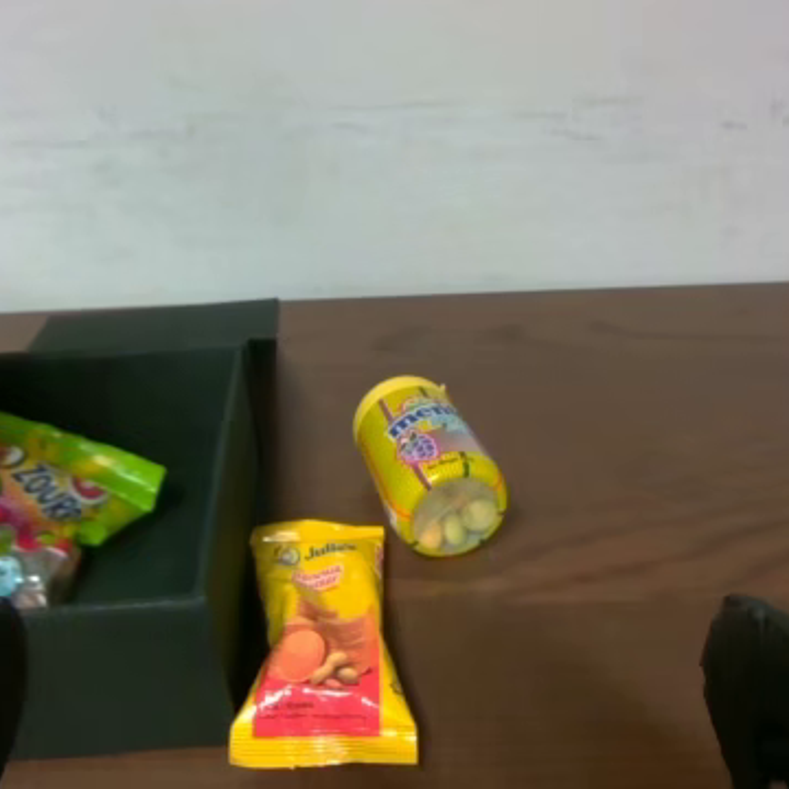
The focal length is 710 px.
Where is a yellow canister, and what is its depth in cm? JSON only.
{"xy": [437, 474], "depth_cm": 31.2}
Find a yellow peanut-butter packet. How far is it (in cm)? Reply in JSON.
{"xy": [325, 715], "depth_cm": 24.9}
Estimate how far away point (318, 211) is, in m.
0.583
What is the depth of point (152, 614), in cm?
22.1
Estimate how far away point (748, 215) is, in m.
0.570
